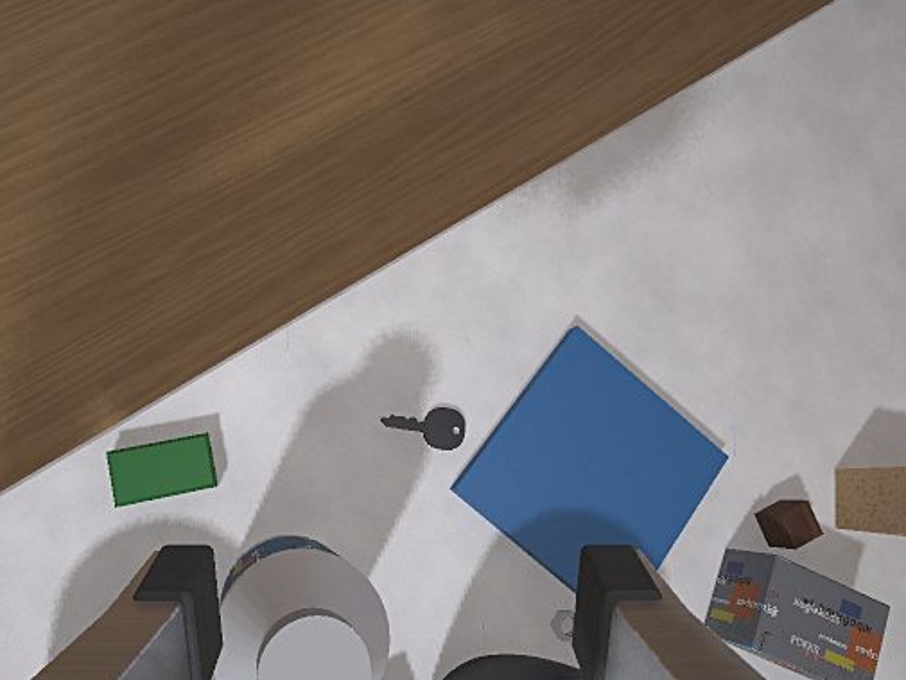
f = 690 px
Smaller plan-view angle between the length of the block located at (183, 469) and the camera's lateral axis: 13°
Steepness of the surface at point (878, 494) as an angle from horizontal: 90°
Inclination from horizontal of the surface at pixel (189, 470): 0°
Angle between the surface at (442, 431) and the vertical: 90°
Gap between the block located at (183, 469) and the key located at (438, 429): 78 millimetres
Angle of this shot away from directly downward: 21°
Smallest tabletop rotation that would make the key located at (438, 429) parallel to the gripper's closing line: 8°
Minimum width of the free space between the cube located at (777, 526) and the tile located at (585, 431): 33 millimetres
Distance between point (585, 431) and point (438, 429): 73 millimetres
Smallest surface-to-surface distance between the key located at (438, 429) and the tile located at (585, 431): 9 millimetres
